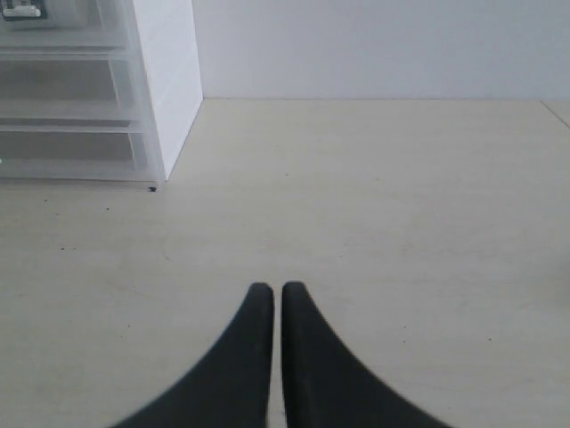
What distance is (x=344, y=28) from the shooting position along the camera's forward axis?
24.08 inches

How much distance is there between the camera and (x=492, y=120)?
2.014ft

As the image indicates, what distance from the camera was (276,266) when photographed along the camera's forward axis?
38.1cm

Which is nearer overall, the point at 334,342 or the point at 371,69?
the point at 334,342

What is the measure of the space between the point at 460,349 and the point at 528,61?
492 millimetres

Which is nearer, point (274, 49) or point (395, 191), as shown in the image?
point (395, 191)

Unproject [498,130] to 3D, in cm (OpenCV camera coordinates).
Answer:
(28.6, -8.7, 59.1)

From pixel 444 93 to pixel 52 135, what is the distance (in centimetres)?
53.1

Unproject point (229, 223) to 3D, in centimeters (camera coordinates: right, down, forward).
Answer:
(-5.4, 2.7, 43.1)

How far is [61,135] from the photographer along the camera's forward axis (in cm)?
45.5

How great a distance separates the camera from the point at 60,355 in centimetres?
31.1

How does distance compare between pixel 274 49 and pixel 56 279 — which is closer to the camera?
pixel 56 279

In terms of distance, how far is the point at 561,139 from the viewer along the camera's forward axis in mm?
569

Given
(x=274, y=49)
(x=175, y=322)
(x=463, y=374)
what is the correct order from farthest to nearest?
(x=274, y=49) > (x=175, y=322) > (x=463, y=374)

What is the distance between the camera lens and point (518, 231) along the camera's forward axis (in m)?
0.419

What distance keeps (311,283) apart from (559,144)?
402 millimetres

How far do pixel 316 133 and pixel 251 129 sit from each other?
0.088 metres

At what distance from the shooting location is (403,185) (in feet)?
1.586

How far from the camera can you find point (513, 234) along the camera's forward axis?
1.362ft

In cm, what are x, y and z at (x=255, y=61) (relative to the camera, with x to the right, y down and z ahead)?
(-4.2, -19.6, 64.3)

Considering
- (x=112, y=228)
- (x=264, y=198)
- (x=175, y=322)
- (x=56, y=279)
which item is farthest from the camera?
(x=264, y=198)

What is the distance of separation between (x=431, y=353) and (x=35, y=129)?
0.418m

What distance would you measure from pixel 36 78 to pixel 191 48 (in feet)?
0.742
